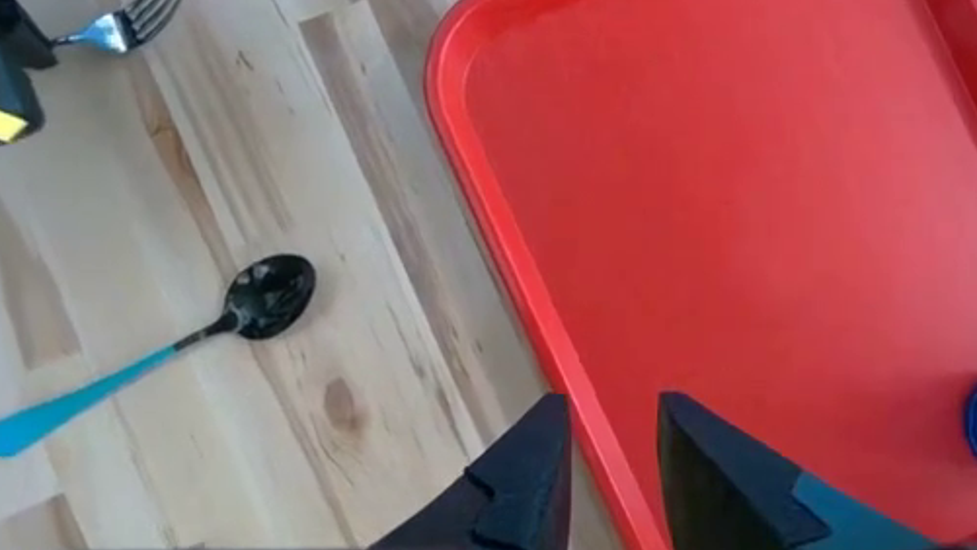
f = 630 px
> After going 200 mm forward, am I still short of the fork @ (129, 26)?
Yes
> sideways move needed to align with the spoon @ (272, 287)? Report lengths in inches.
Left by 6.7 in
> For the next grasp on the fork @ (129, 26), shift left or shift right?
Left
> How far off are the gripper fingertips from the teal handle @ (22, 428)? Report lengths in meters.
About 0.394 m
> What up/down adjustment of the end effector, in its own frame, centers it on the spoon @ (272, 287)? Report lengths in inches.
Down by 2.2 in
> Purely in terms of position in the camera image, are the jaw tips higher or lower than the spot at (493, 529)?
Higher
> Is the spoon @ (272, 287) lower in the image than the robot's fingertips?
No
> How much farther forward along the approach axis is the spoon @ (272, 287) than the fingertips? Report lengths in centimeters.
About 23.5 cm
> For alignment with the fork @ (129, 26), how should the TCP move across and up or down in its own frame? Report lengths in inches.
Left by 10.4 in and up by 3.3 in
